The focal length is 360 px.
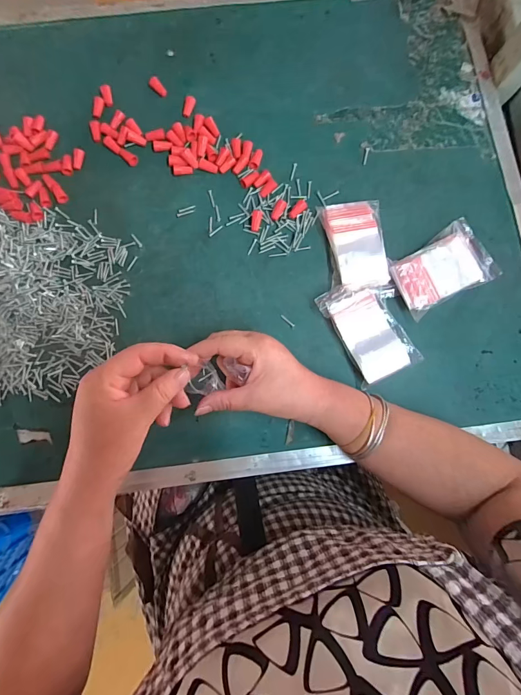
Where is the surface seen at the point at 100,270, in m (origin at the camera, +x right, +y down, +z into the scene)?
(-0.182, -0.089, 0.408)

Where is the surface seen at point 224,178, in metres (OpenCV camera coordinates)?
(-0.043, -0.201, 0.422)

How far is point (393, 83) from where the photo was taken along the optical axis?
447 millimetres

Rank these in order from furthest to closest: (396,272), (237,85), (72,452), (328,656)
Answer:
(237,85), (396,272), (72,452), (328,656)

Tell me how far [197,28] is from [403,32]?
0.881 ft

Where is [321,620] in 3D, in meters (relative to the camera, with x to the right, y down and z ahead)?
(0.036, 0.164, 0.229)

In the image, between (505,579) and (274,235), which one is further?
(274,235)

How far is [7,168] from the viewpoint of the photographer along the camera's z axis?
41.4cm

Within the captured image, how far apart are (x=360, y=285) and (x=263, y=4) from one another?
16.16 inches

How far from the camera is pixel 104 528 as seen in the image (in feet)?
0.939

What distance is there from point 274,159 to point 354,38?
0.211 m

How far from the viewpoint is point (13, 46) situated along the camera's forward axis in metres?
0.441

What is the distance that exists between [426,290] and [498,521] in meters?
0.220

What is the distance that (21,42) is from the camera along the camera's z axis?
1.450 feet

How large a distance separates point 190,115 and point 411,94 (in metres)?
0.277

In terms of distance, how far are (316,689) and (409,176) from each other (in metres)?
0.475

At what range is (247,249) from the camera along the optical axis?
1.354ft

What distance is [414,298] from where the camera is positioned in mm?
396

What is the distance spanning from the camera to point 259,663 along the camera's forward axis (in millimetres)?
218

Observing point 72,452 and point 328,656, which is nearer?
point 328,656

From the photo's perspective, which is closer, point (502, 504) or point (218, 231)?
point (502, 504)

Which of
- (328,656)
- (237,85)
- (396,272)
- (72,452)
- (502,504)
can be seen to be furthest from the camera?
(237,85)

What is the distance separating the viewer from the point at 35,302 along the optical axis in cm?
39.4
